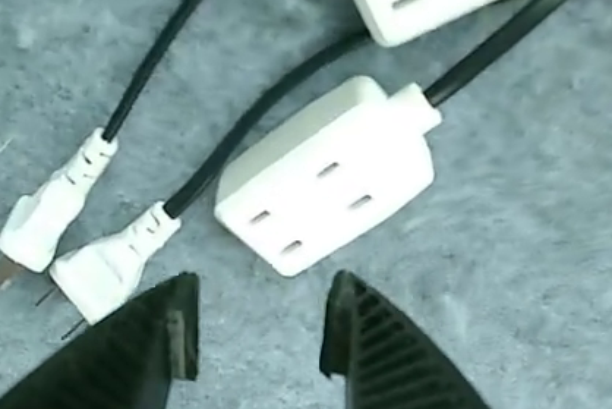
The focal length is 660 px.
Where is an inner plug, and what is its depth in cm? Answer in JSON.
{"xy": [109, 266], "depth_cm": 18.0}
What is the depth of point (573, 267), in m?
0.19
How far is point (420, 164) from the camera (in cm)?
15.2
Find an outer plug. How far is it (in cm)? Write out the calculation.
Position in the image: (46, 223)
Opposite edges: (0, 288), (91, 134)
Span in pixels = √((91 − 0)² + (288 − 134)²) = 179 px
Real span ≈ 4.9 cm
Distance = focal length × real span ÷ span in pixels = 660 × 4.9 ÷ 179 = 18.1 cm
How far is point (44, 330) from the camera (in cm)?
21.4
